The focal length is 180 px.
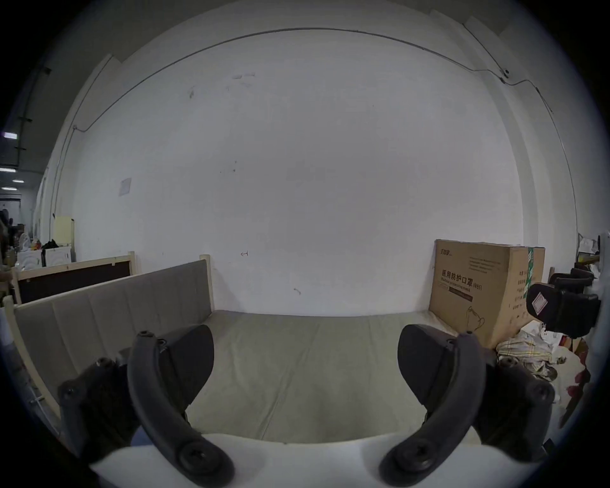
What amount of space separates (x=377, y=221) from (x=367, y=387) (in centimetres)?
87.2

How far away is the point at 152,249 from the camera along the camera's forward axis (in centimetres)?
112.3

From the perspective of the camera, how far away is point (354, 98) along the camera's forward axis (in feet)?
3.210

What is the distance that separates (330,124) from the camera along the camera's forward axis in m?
1.004

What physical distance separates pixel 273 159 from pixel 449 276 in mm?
1306

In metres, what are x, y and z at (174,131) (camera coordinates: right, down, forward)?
(-1.110, -0.967, 1.060)

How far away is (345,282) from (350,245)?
22.5 cm

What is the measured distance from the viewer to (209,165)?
106.0 centimetres

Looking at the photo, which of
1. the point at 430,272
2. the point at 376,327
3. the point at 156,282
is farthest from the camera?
the point at 430,272

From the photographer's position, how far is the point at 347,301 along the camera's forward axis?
1.064 m

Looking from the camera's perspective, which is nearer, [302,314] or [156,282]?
[156,282]

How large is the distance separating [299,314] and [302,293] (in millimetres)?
142

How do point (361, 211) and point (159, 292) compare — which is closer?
point (159, 292)

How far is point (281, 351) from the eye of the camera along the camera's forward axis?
0.701 metres

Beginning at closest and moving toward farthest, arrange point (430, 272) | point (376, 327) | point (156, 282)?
point (156, 282)
point (376, 327)
point (430, 272)

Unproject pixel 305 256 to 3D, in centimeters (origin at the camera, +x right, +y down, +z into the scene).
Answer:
(-0.1, 6.8, 106.2)

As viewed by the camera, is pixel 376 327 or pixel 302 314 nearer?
pixel 376 327

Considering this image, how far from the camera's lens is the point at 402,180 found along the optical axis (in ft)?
3.286

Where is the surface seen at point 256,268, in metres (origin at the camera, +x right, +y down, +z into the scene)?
(-0.303, 0.144, 1.083)

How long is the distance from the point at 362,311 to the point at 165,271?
3.717 ft

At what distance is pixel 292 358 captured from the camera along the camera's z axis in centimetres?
65.6

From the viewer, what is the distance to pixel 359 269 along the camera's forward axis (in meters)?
1.051

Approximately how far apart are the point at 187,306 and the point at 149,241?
2.595 ft
